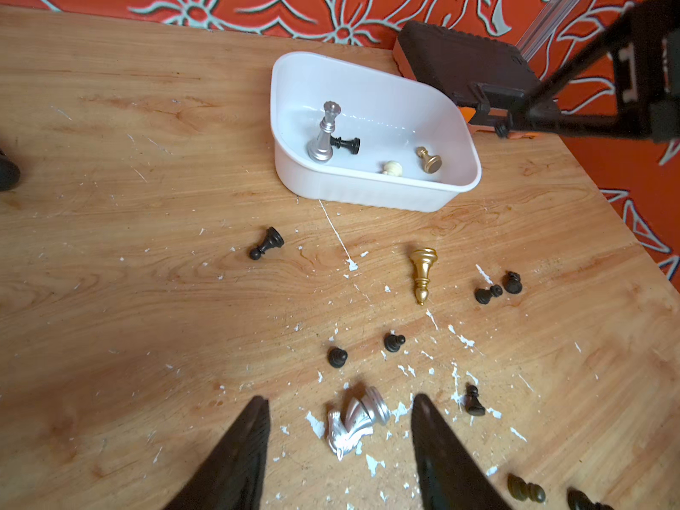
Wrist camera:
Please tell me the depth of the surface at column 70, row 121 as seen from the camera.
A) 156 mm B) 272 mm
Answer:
B)
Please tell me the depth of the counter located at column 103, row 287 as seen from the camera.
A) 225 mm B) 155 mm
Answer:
A)
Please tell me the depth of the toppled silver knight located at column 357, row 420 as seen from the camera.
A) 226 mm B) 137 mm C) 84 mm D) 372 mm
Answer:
A)
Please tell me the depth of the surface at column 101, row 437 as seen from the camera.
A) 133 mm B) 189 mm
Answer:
B)
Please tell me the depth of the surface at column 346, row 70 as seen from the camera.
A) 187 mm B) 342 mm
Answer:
B)
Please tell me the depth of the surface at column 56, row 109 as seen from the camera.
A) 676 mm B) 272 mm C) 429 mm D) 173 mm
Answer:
B)
